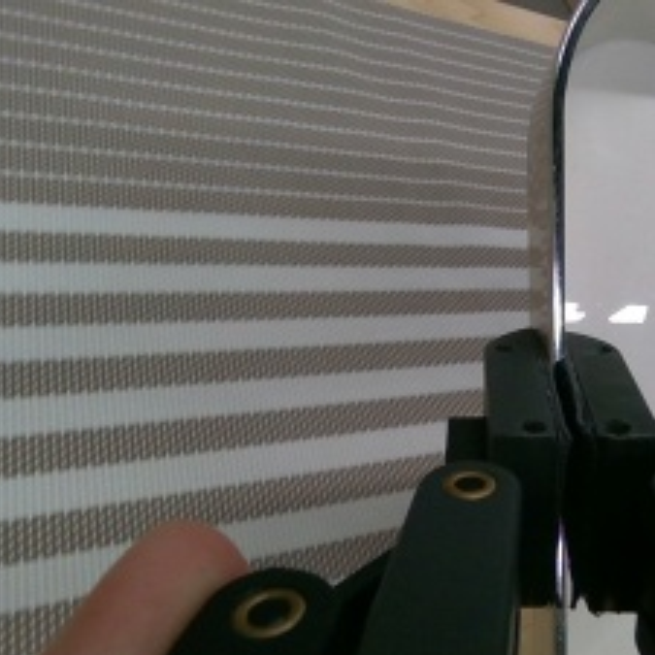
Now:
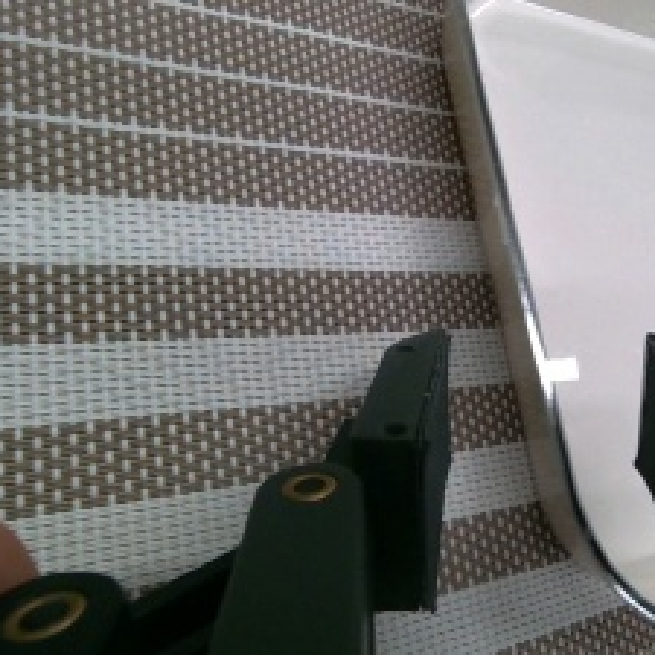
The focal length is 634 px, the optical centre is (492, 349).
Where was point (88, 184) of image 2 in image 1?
[179, 208]
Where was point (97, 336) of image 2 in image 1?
[187, 262]
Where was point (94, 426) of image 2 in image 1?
[188, 294]
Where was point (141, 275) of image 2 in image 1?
[202, 241]
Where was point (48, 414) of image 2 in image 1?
[170, 289]
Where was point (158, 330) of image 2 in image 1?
[211, 261]
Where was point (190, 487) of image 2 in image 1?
[227, 319]
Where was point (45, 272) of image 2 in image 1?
[165, 239]
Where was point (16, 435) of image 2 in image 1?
[159, 295]
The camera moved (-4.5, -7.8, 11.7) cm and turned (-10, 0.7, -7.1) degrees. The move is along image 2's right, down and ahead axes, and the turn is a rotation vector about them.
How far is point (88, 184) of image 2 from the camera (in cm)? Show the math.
Match in image 1: (179, 208)
Lens distortion: small
Without the rotation = (179, 208) rotated by (10, -0.7, 7.1) degrees = (178, 43)
Shift in y = 43 - 184 = -141 px
Pixels from centre = 43 - 349 = -306 px
Depth = (focal length * move down - pixels from centre * move ahead) / shift = (634 * (-7.8) - (-306) * 11.7) / (-141) = (-4945.2 - (-3580.2)) / (-141) = -1365 / (-141) = 9.7 cm
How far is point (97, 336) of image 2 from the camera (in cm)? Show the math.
Match in image 1: (187, 262)
Lens distortion: small
Without the rotation = (187, 262) rotated by (10, -0.7, 7.1) degrees = (184, 104)
Shift in y = 104 - 336 = -232 px
Pixels from centre = 104 - 349 = -245 px
Depth = (focal length * move down - pixels from centre * move ahead) / shift = (634 * (-7.8) - (-245) * 11.7) / (-232) = (-4945.2 - (-2866.5)) / (-232) = -2078.7 / (-232) = 9.0 cm
